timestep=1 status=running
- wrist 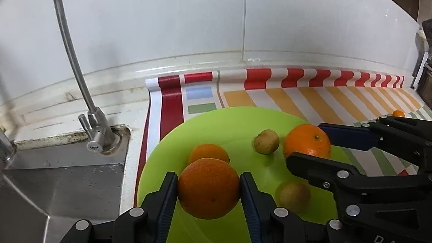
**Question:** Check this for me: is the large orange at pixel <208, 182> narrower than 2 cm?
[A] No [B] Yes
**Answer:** [A]

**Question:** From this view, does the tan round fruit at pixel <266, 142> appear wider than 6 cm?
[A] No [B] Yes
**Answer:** [A]

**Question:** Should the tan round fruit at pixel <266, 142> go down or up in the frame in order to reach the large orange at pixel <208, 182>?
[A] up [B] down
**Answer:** [B]

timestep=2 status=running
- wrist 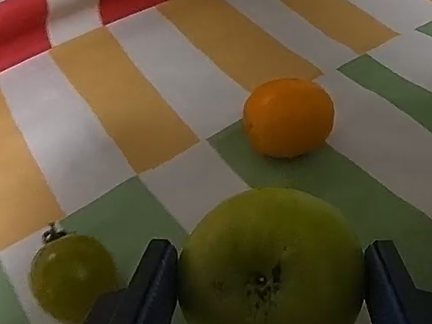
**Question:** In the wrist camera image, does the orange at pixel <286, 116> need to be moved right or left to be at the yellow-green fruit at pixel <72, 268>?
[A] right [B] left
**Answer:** [B]

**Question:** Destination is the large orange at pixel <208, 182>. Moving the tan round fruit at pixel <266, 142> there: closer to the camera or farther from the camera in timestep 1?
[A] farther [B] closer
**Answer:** [B]

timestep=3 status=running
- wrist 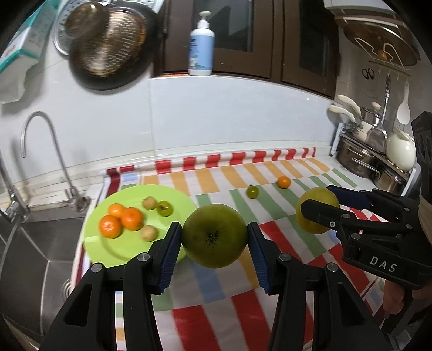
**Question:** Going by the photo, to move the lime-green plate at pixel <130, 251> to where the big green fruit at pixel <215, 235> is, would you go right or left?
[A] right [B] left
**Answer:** [A]

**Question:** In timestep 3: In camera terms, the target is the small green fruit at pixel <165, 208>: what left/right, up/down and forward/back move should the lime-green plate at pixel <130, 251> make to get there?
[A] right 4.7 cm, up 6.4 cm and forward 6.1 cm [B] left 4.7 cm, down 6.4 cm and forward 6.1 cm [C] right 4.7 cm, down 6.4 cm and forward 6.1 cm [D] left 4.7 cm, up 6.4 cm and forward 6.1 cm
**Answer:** [A]

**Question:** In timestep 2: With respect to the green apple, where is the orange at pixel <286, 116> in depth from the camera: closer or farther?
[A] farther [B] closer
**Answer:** [A]

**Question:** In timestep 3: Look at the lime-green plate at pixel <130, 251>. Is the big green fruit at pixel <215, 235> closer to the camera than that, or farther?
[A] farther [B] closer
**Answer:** [B]

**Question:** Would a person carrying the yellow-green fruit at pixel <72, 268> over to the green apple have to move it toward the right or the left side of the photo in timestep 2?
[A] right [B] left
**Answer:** [A]

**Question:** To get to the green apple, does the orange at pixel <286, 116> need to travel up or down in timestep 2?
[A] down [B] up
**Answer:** [A]

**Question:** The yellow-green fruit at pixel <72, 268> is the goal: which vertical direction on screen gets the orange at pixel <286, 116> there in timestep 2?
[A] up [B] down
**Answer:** [B]

